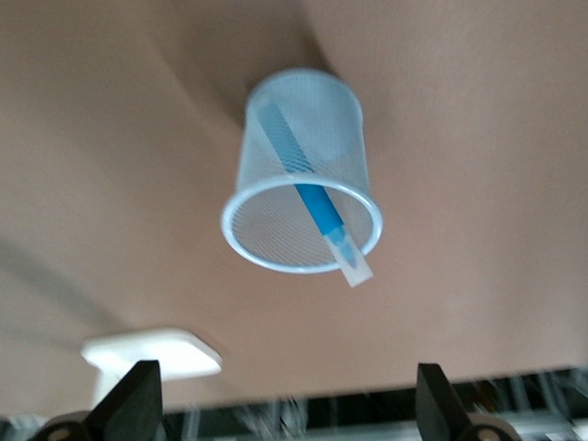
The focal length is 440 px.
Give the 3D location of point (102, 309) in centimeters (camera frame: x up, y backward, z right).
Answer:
(-10.6, -53.6, -22.9)

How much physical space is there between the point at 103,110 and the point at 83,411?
0.809 metres

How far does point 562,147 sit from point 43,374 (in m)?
0.788

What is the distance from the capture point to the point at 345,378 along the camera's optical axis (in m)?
0.734

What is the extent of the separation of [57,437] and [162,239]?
1.047 ft

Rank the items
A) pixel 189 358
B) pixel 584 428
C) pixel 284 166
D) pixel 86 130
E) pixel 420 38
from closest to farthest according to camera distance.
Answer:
1. pixel 284 166
2. pixel 420 38
3. pixel 86 130
4. pixel 189 358
5. pixel 584 428

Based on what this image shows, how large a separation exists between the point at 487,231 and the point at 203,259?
27.8 cm

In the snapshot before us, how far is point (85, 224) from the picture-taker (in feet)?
1.317

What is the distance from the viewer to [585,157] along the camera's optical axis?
0.320 metres

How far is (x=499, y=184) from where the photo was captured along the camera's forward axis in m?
0.346

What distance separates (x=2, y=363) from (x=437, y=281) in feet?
2.121

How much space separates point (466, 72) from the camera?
266mm

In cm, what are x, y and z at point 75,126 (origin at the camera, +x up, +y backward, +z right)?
(6.6, -31.0, -15.2)

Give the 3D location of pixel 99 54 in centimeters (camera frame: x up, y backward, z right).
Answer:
(10.0, -26.5, -11.6)

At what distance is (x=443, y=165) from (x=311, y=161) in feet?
0.508

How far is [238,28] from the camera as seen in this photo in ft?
0.817

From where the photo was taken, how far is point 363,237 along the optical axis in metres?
0.260

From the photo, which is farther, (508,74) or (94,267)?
(94,267)

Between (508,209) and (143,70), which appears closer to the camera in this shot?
(143,70)

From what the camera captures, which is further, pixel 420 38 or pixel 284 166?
pixel 420 38

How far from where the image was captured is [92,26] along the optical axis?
0.251 m

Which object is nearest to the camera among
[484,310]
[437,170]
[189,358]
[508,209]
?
[437,170]

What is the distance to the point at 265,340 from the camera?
0.607 metres
